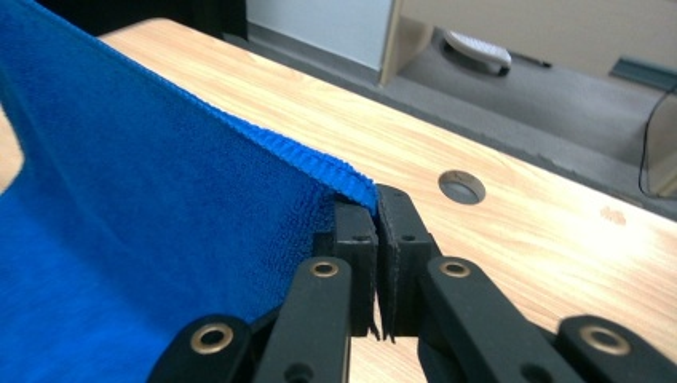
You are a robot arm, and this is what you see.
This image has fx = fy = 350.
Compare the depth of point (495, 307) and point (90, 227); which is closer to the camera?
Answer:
point (495, 307)
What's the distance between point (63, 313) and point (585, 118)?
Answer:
roughly 189.5 centimeters
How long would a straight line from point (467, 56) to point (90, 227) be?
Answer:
roughly 199.5 centimeters
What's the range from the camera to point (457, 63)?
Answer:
roughly 180.8 centimeters
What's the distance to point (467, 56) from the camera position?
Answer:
roughly 187.1 centimeters
